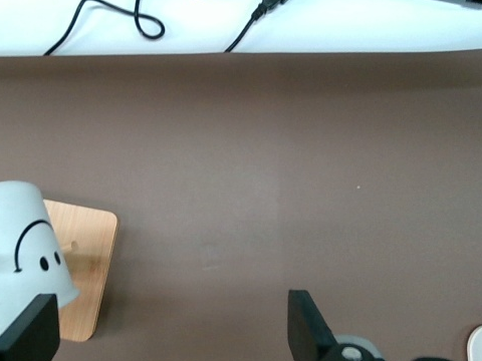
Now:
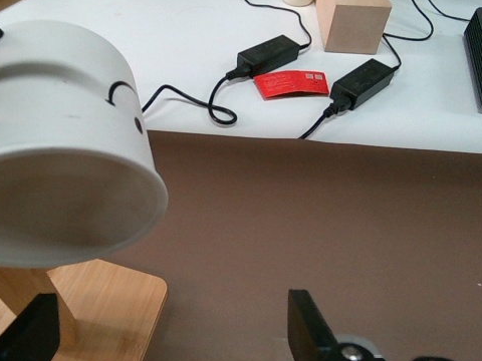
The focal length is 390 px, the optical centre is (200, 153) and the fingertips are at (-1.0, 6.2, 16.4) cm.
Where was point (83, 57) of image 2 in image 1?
out of view
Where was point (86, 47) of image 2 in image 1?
out of view
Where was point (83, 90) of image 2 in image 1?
out of view
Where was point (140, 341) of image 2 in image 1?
[103, 262]
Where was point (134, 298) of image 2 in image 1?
[93, 230]
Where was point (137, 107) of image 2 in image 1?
[41, 238]
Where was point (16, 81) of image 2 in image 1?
out of view
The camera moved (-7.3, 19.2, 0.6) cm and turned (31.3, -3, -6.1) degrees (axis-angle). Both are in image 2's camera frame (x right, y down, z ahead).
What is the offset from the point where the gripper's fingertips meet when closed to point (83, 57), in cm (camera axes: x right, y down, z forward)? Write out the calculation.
In image 1: out of view, so can't triangulate
Depth ≈ 17.3 cm
Right of the camera = (x - centre x) * depth / focal length = (83 - 200) * 17.3 / 390 = -5.2 cm
Down from the camera = (y - centre y) * depth / focal length = (57 - 153) * 17.3 / 390 = -4.3 cm
Offset = (right, down, depth) - fingertips = (-5.2, -4.3, 17.3) - (-1.0, 6.2, 16.4) = (-4.2, -10.5, 0.9) cm
Is that point where the fingertips would close? no
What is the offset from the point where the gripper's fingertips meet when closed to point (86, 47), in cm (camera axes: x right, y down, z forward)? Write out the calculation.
In image 1: out of view, so can't triangulate
Depth ≈ 18.0 cm
Right of the camera = (x - centre x) * depth / focal length = (86 - 200) * 18.0 / 390 = -5.3 cm
Down from the camera = (y - centre y) * depth / focal length = (47 - 153) * 18.0 / 390 = -4.9 cm
Offset = (right, down, depth) - fingertips = (-5.3, -4.9, 18.0) - (-1.0, 6.2, 16.4) = (-4.3, -11.1, 1.6) cm
Is that point where the fingertips would close? no
